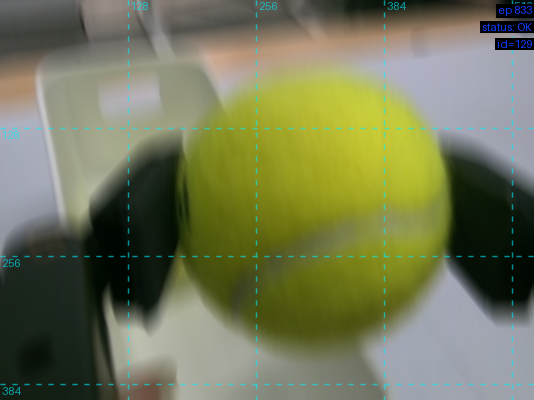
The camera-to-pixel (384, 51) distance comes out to 47.1 centimeters.
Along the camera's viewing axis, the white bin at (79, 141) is 25.6 centimeters out.
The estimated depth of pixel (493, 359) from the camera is 23.5 centimeters.
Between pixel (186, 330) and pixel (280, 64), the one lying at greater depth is pixel (280, 64).
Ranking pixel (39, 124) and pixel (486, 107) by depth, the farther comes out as pixel (486, 107).
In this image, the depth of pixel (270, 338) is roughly 7.1 centimeters.
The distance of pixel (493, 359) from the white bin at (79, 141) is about 31.8 centimeters.
